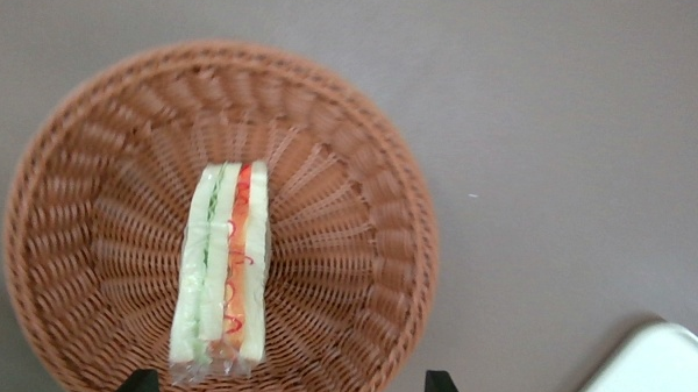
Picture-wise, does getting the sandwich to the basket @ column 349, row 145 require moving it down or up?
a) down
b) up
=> b
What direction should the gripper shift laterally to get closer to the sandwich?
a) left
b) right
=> a
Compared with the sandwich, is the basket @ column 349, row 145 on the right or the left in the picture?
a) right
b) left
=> a
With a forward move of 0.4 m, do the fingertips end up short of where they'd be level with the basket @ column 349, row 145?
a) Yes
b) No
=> b
